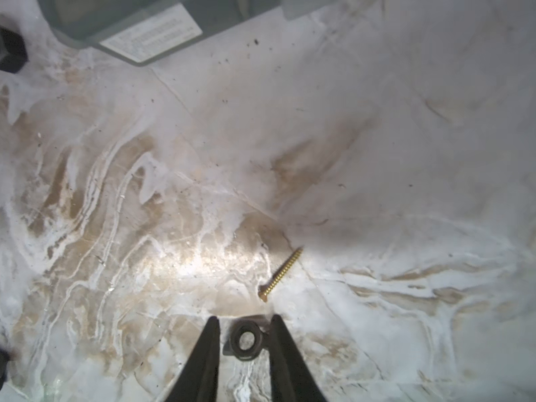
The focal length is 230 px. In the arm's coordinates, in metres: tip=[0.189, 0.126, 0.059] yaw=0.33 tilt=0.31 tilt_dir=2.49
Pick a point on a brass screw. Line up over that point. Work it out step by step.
Brass screw: at (295, 254)
Going straight down, the gripper lands at: (257, 269)
Error right in the image ≈ 0.023 m
Error up in the image ≈ 0.011 m
Image right, in the arm's axes = (cos(yaw), sin(yaw)) = (cos(0.33), sin(0.33)) = (0.946, 0.324)
Image up, in the arm's axes = (-sin(yaw), cos(yaw)) = (-0.324, 0.946)
Move = error right × image right + error up × image up = 0.023 × (0.946, 0.324) + 0.011 × (-0.324, 0.946) = (0.018, 0.018) m
Target = tip + move = (0.189, 0.126) + (0.018, 0.018) = (0.207, 0.144) m
Distance to move = √(0.018² + 0.018²) = 0.025 m
Already lined up (within 0.02 m)? 0.025 ≥ 0.02, so no
